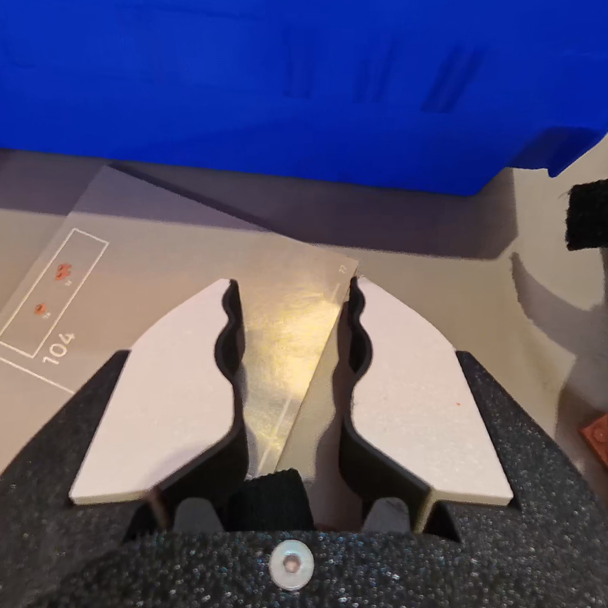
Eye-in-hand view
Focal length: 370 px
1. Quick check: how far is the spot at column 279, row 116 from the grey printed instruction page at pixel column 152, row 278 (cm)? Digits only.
8.2
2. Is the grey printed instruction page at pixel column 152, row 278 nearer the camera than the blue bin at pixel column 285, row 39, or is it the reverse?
blue bin
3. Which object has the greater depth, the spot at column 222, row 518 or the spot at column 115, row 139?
spot at column 115, row 139
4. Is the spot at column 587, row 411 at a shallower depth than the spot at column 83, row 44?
no
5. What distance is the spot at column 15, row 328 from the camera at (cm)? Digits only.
14.5
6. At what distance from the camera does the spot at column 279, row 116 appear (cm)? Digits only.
13.3
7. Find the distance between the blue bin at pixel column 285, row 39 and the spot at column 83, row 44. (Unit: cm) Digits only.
6.2
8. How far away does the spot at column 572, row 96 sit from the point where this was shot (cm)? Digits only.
11.3
